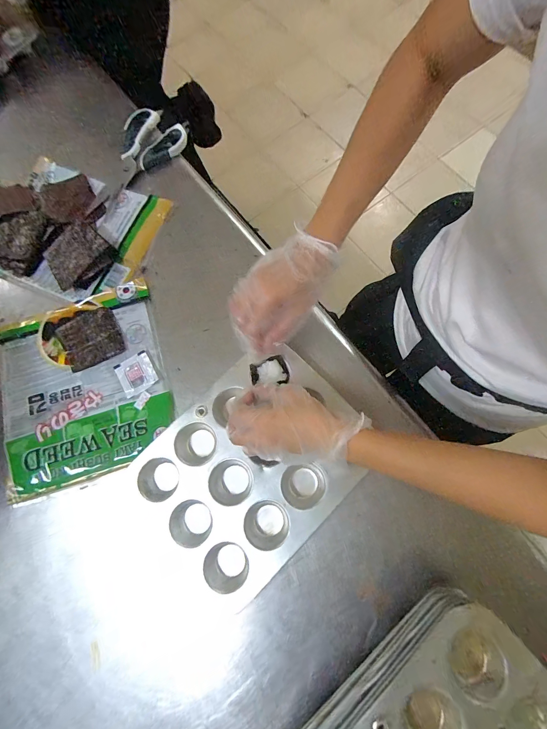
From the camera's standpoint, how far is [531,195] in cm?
16.2

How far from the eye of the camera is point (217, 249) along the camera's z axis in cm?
44.3

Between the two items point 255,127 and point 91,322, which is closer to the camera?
point 91,322

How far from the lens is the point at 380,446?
266 mm

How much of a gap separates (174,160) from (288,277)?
13.70 inches

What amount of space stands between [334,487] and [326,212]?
28.0 cm

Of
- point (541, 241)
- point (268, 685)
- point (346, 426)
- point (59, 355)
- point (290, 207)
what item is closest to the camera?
point (541, 241)

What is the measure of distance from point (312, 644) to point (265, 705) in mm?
69

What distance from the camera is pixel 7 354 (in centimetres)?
41.6

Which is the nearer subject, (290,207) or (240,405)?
(240,405)

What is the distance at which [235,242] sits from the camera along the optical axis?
17.44 inches

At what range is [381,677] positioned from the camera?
0.257m

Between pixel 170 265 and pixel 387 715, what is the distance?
1.667 feet

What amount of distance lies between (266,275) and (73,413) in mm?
289

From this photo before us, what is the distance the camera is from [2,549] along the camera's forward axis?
35.8 centimetres

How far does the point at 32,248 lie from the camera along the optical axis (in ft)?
1.440

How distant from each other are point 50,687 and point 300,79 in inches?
92.98

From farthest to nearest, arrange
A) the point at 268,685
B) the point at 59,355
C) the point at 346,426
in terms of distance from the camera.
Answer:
the point at 59,355
the point at 268,685
the point at 346,426

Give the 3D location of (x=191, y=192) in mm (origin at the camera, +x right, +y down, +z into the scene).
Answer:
(-119, -254, 467)

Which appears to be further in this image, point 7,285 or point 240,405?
point 7,285

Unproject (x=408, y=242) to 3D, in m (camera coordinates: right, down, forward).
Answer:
(0.193, -0.174, 0.437)

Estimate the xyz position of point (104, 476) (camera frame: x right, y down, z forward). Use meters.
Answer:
(-0.193, 0.128, 0.370)

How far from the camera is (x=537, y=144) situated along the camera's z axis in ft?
0.513
